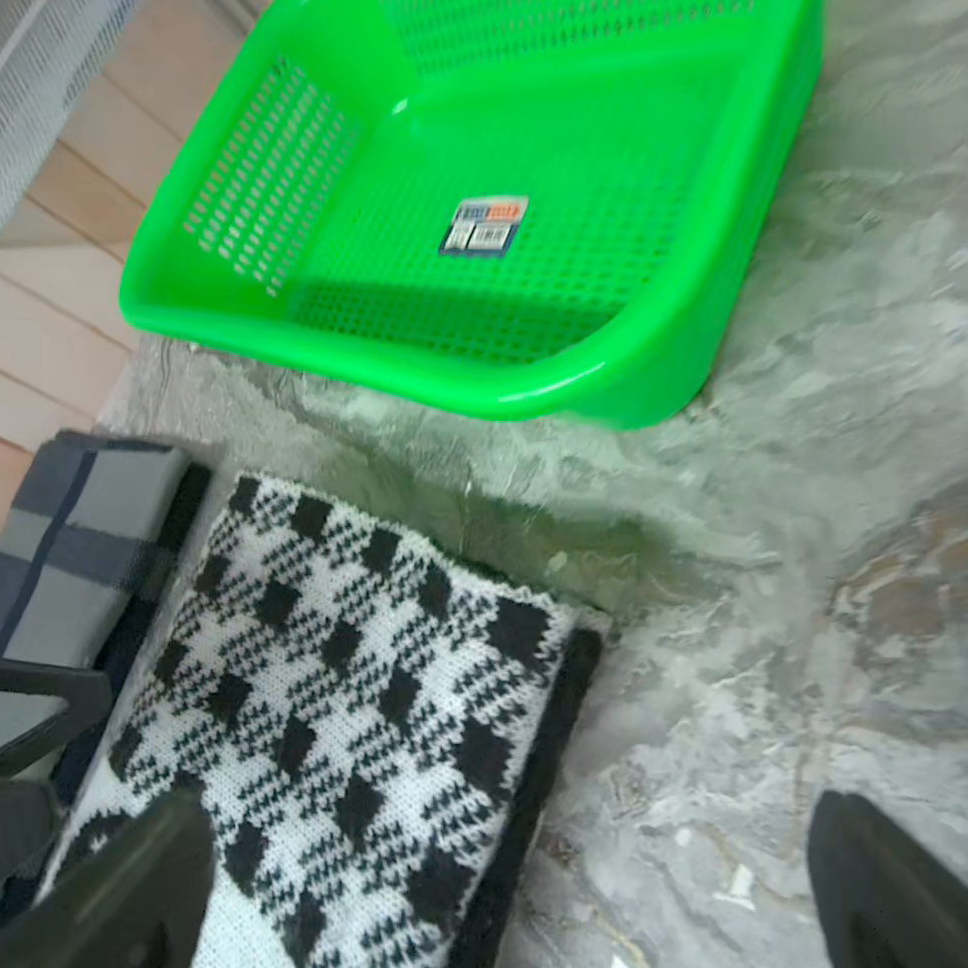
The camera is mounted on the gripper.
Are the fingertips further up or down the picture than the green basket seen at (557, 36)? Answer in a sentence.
The fingertips are further down in the picture.
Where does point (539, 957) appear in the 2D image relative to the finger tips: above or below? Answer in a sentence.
In the 2D image, point (539, 957) is below the finger tips.
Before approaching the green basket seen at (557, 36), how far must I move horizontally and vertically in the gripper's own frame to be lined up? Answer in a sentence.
The alignment correction needed for the green basket seen at (557, 36) in the gripper frame is 0.7 inches to the right and 4.5 inches up.
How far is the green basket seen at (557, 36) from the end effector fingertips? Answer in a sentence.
Distance from the claw tips to the green basket seen at (557, 36) is estimated at 15.5 inches.
